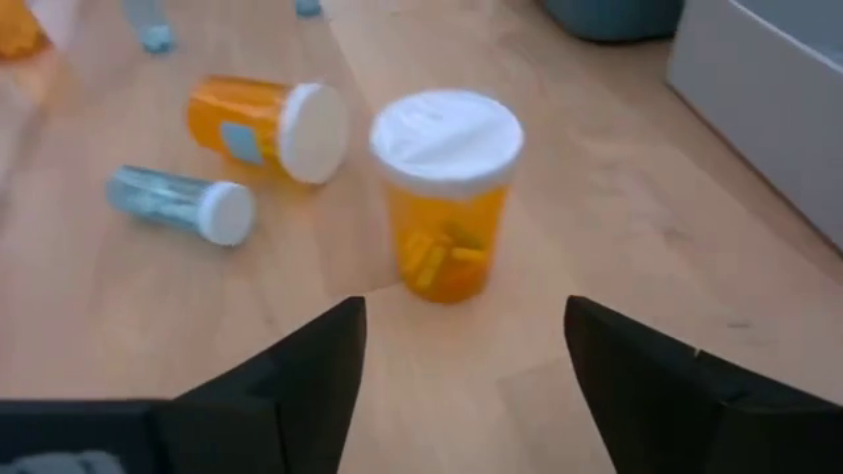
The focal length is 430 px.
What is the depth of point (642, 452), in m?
0.075
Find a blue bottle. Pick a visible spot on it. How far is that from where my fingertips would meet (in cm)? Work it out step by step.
Where the fingertips would meet: pixel (464, 312), depth ≈ 10.9 cm
Blue bottle: pixel (200, 206), depth ≈ 17.0 cm
Ahead = object depth - fingertip depth = 17.0 - 10.9 = 6.1 cm
Right of the fingertips ≈ -9.9 cm
Down from the fingertips ≈ -3.2 cm
Total distance = √(ahead² + right² + down²) = √(6.1² + (-9.9)² + (-3.2)²) = 12.1 cm
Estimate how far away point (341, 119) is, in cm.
20.7
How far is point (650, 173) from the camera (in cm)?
21.0
